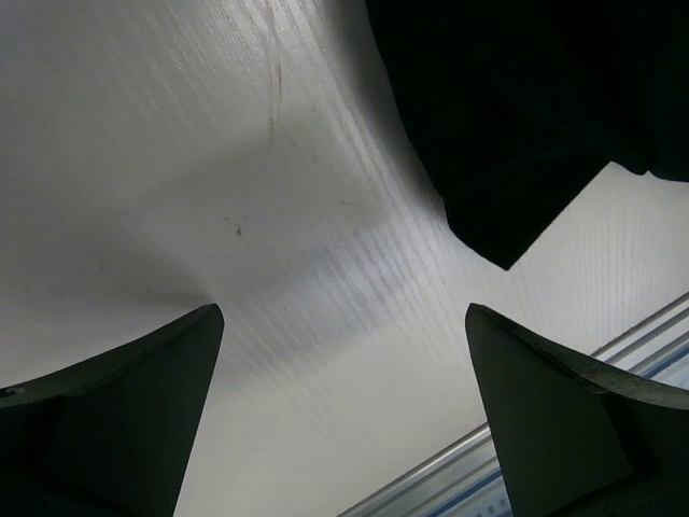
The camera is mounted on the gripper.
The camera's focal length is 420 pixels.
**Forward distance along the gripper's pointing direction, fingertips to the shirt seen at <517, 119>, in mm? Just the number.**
46

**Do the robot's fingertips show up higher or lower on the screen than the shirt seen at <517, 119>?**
lower

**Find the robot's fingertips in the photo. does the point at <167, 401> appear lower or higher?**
lower

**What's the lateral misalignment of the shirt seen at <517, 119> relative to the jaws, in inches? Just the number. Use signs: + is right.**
2

